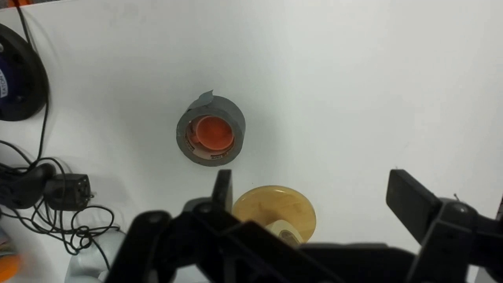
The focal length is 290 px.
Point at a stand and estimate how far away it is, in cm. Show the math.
Position in the image: (285, 198)
Edges: (244, 193), (315, 228)
Size in the image = sqrt((315 - 244)^2 + (228 - 193)^2) = 79 px
Real size ≈ 15.4 cm
Depth = focal length * real size / size in the image = 290 * 15.4 / 79 = 56.5 cm
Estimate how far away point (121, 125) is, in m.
0.494
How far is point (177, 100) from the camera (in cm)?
46.5
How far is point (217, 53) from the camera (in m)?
0.426
